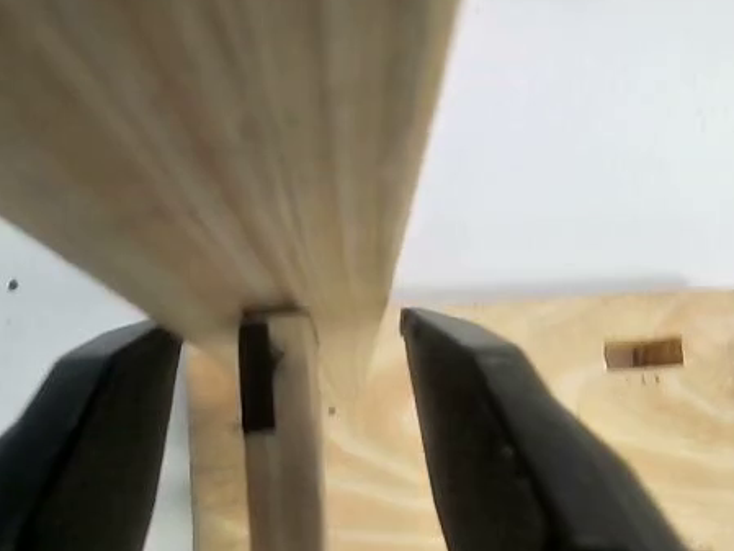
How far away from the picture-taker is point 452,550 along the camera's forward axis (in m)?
0.081

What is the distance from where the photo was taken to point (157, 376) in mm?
84

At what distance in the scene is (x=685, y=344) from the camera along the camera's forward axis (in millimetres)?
219

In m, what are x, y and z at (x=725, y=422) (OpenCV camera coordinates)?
(0.142, 0.059, 0.216)

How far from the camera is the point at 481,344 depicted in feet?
0.259

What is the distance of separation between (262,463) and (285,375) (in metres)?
0.015

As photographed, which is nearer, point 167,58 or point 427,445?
point 167,58

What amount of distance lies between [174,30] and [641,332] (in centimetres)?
21.8

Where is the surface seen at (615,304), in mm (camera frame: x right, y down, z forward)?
(100, 12, 216)

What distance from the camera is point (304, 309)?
0.314ft

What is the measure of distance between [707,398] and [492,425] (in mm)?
194

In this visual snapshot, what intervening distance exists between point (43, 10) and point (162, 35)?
0.034ft

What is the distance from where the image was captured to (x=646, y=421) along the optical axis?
8.21 inches

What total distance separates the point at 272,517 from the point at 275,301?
0.037 meters

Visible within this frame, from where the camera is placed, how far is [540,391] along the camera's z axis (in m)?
0.070

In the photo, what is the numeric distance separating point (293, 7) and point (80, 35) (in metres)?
0.020

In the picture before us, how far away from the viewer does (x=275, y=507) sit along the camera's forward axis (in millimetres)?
83

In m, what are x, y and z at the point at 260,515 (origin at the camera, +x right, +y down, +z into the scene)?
(-0.018, 0.041, 0.084)

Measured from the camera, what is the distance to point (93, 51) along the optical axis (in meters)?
0.045
